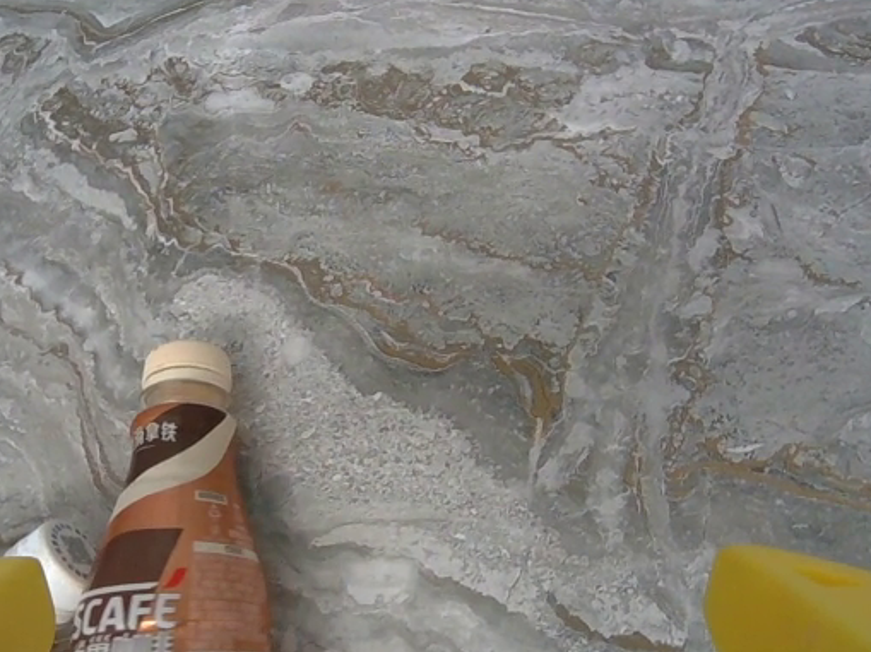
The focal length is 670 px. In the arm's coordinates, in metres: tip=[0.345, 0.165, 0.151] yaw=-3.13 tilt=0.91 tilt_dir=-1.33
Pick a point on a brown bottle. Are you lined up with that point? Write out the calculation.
Brown bottle: pixel (170, 651)
Where the gripper would land if it went straight down: (499, 612)
Offset right in the picture ≈ -0.082 m
Offset up in the picture ≈ -0.009 m
Picture right, in the arm's axes = (cos(yaw), sin(yaw)) = (cos(-3.13), sin(-3.13)) = (-1.000, -0.012)
Picture up, in the arm's axes = (-sin(yaw), cos(yaw)) = (0.012, -1.000)
Move = offset right * picture right + offset up * picture up = -0.082 * (-1.000, -0.012) + (-0.009) * (0.012, -1.000) = (0.082, 0.010) m
Goal = tip + move = (0.345, 0.165) + (0.082, 0.010) = (0.427, 0.175) m
Distance to move = sqrt(0.082^2 + 0.010^2) = 0.083 m
Lined up (within 0.02 m)? 0.083 >= 0.02, so no
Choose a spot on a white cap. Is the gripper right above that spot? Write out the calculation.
White cap: pixel (177, 360)
Where the gripper would land if it went straight down: (499, 612)
Offset right in the picture ≈ -0.107 m
Offset up in the picture ≈ 0.088 m
Picture right, in the arm's axes = (cos(yaw), sin(yaw)) = (cos(-3.13), sin(-3.13)) = (-1.000, -0.012)
Picture up, in the arm's axes = (-sin(yaw), cos(yaw)) = (0.012, -1.000)
Move = offset right * picture right + offset up * picture up = -0.107 * (-1.000, -0.012) + 0.088 * (0.012, -1.000) = (0.108, -0.087) m
Goal = tip + move = (0.345, 0.165) + (0.108, -0.087) = (0.453, 0.078) m
Distance to move = sqrt(0.108^2 + (-0.087)^2) = 0.139 m
Lined up (within 0.02 m)? 0.139 >= 0.02, so no
